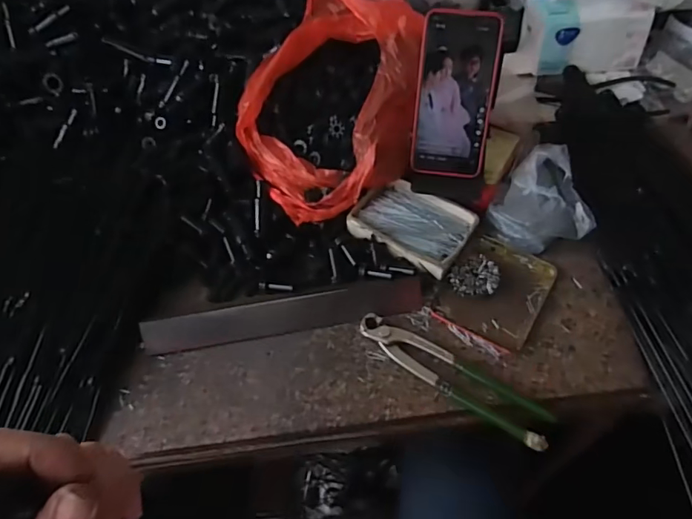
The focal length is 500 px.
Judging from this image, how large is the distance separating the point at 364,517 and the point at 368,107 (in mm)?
913

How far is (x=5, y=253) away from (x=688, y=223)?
0.70m

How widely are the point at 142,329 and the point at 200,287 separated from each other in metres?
0.08

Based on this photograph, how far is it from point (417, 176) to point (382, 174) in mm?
49

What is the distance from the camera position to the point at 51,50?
698 millimetres

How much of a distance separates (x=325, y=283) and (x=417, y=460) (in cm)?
27.9

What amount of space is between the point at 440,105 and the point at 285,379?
32.3 cm

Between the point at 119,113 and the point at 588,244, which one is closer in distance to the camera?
the point at 588,244

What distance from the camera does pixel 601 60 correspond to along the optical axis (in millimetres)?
649

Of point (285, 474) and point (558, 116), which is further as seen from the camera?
point (285, 474)

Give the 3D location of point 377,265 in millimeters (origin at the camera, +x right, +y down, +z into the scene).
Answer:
(35, 7, 536)

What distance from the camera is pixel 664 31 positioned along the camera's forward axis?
68.9cm

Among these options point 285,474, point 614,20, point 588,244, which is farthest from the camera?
point 285,474

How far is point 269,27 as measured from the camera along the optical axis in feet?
2.09

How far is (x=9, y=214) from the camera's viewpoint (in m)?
0.56

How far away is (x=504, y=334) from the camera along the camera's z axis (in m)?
0.50

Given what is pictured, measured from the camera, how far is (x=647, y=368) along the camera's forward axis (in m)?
0.47

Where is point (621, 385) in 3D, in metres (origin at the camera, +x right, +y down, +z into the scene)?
(0.265, 0.122, 0.466)

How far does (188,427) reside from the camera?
0.47 meters

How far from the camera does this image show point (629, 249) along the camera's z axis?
51.1 cm

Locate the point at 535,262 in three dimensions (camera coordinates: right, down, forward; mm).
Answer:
(213, 4, 547)

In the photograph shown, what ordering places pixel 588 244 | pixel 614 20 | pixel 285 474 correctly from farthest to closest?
pixel 285 474 → pixel 614 20 → pixel 588 244

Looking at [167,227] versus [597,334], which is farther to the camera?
[167,227]
